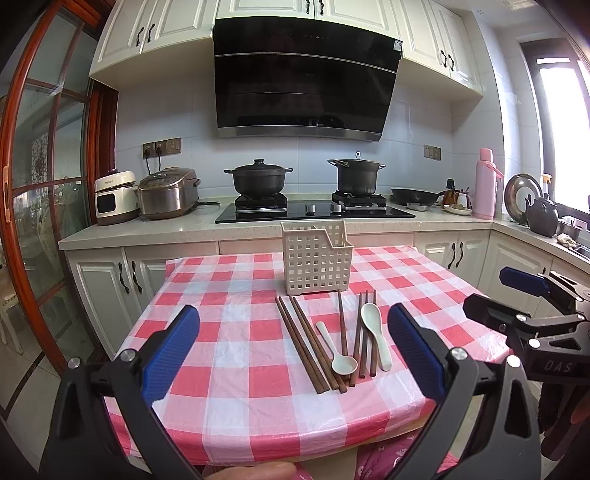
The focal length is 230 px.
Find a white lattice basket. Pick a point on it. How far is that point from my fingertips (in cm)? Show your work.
Where the fingertips would meet: pixel (293, 302), depth ≈ 13.1 cm
White lattice basket: pixel (316, 249), depth ≈ 46.0 cm
Forward = object depth − fingertip depth = 46.0 − 13.1 = 32.9 cm
Right of the fingertips ≈ 4.6 cm
Down from the fingertips ≈ -2.3 cm
Distance = √(forward² + right² + down²) = √(32.9² + 4.6² + (-2.3)²) = 33.3 cm
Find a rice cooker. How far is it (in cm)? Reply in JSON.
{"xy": [115, 190], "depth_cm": 78.1}
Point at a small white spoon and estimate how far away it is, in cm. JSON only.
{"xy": [369, 312], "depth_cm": 38.4}
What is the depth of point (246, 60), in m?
0.764
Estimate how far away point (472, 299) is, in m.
0.120
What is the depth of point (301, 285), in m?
0.485
